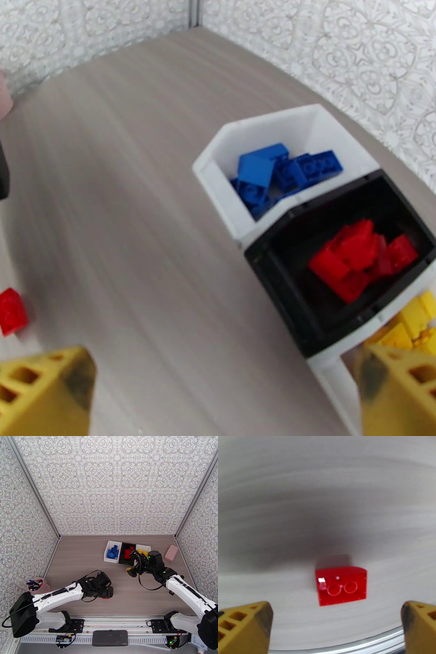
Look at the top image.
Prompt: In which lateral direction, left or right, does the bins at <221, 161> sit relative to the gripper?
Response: Left.

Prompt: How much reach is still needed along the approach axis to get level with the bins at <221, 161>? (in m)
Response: 0.283 m.

